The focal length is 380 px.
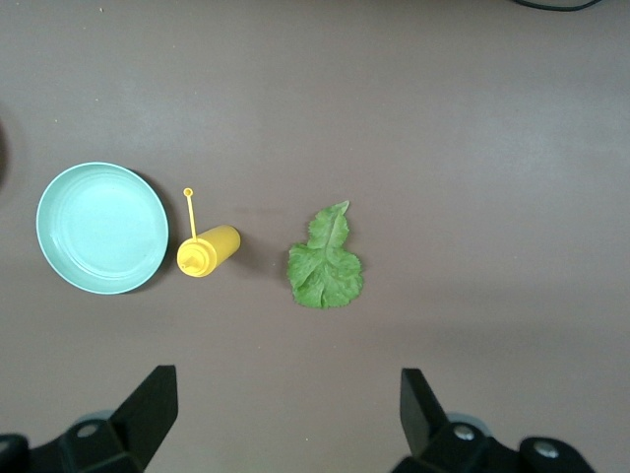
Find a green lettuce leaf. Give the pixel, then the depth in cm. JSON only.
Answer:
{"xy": [325, 260], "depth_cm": 58.0}

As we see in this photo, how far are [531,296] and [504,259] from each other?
7.5 cm

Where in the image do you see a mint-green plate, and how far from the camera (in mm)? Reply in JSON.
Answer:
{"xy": [101, 227], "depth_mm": 585}

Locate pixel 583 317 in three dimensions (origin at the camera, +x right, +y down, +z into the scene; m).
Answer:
(0.423, 0.127, 0.600)

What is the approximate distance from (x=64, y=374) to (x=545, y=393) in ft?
2.61

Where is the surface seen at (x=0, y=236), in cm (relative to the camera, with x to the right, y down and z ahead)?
(-49.9, -0.2, 59.4)

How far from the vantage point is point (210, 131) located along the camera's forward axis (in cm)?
56.7

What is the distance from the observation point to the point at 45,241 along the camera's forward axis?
0.57m

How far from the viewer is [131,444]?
11.4cm

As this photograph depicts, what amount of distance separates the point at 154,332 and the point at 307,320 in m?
0.25

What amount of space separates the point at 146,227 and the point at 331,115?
1.074ft

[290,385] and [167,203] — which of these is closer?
[167,203]

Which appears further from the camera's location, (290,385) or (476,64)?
(290,385)

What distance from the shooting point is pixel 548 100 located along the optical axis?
554 mm

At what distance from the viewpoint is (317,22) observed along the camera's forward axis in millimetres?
542

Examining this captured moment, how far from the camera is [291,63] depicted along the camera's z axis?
551mm

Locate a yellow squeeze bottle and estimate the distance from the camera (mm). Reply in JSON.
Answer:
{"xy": [209, 249], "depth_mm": 447}

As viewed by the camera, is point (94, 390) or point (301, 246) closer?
point (301, 246)

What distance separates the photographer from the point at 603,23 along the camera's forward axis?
538 millimetres

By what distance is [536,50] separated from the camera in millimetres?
544
